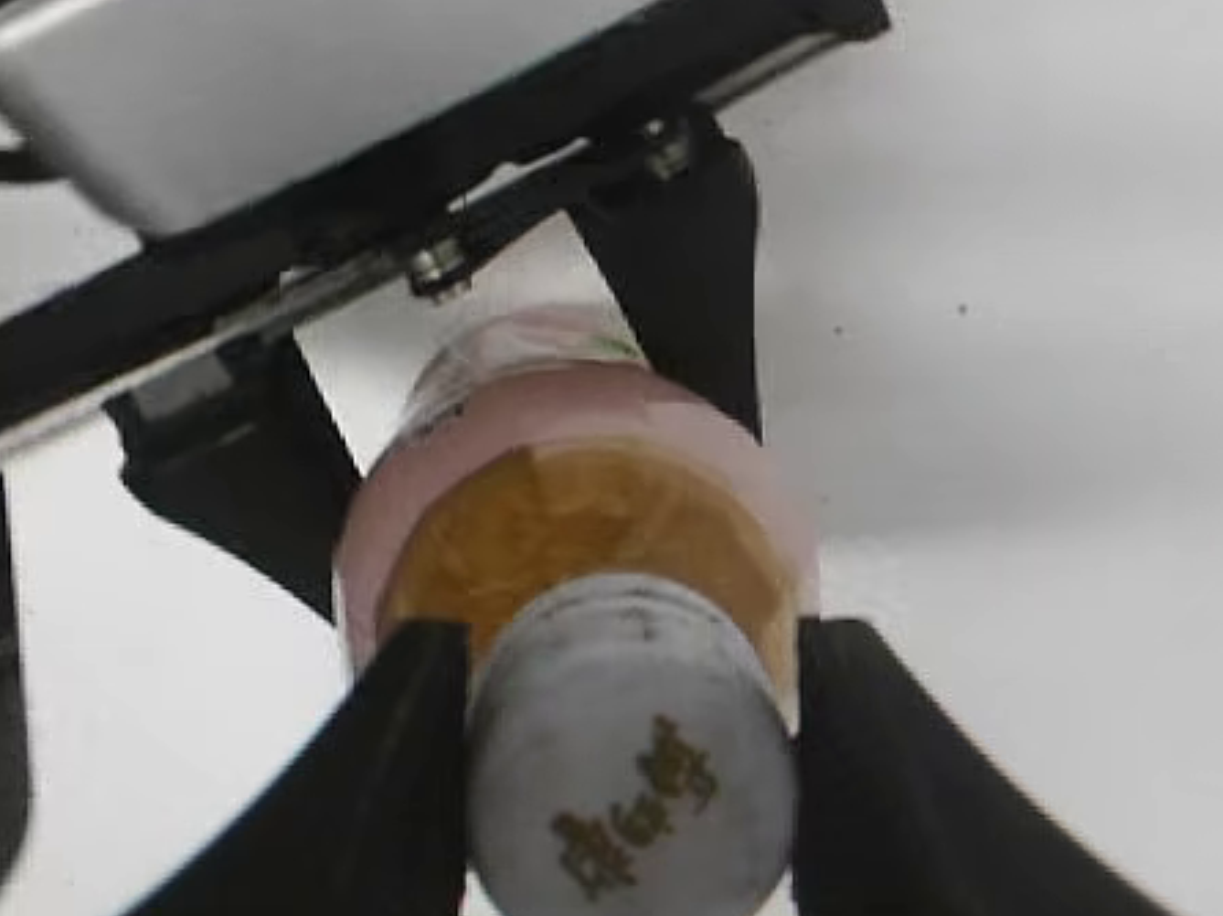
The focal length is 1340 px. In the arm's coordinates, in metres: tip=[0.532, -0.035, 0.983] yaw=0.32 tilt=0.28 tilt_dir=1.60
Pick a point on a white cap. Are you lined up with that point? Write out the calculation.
White cap: at (632, 780)
Where the gripper would land: (637, 723)
Gap right in the image ≈ -0.002 m
Gap up in the image ≈ 0.003 m
Image right, in the arm's axes = (cos(yaw), sin(yaw)) = (cos(0.32), sin(0.32)) = (0.949, 0.315)
Image up, in the arm's axes = (-sin(yaw), cos(yaw)) = (-0.315, 0.949)
Move = gap right × image right + gap up × image up = -0.002 × (0.949, 0.315) + 0.003 × (-0.315, 0.949) = (-0.003, 0.002) m
Goal = tip + move = (0.532, -0.035) + (-0.003, 0.002) = (0.529, -0.033) m
Distance to move = √((-0.003)² + 0.002²) = 0.004 m
Lined up (within 0.02 m)? 0.004 < 0.02, so yes
